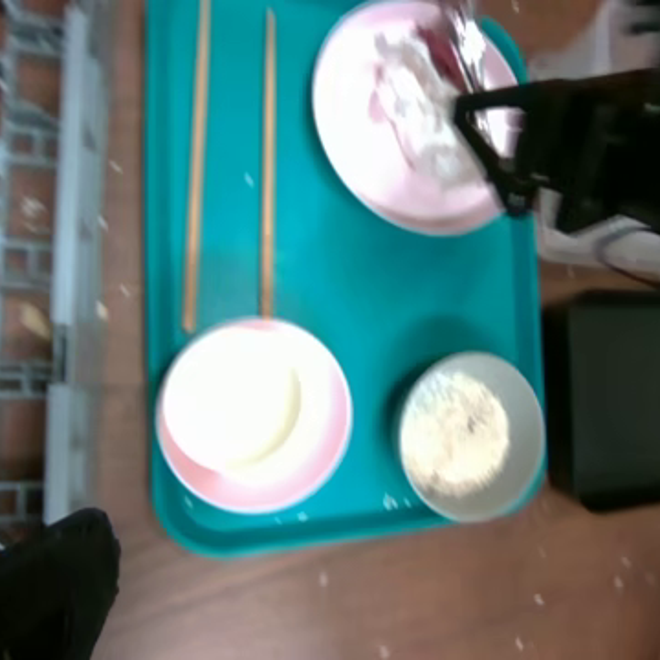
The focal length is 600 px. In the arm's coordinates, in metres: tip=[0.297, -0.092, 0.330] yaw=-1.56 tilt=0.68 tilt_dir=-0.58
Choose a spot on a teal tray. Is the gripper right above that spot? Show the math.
Teal tray: pixel (404, 296)
Going straight down, the gripper lands at: (211, 432)
Gap right in the image ~ 0.152 m
Gap up in the image ~ 0.097 m
Image right, in the arm's axes = (cos(yaw), sin(yaw)) = (cos(-1.56), sin(-1.56)) = (0.011, -1.000)
Image up, in the arm's axes = (-sin(yaw), cos(yaw)) = (1.000, 0.011)
Move = gap right * image right + gap up * image up = 0.152 * (0.011, -1.000) + 0.097 * (1.000, 0.011) = (0.099, -0.151) m
Target = tip + move = (0.297, -0.092) + (0.099, -0.151) = (0.396, -0.243) m
Length of the move = sqrt(0.099**2 + (-0.151)**2) = 0.181 m
Lined up (within 0.02 m)? 0.181 >= 0.02, so no
